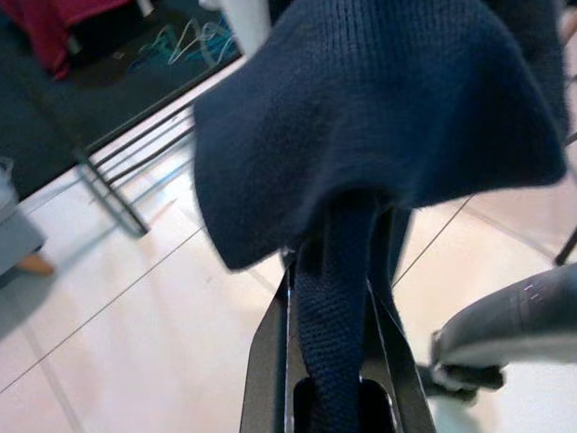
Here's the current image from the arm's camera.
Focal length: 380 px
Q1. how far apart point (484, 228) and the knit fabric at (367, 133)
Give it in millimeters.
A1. 1091 mm

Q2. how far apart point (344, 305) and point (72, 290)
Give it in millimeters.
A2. 1203 mm

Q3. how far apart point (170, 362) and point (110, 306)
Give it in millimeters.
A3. 254 mm

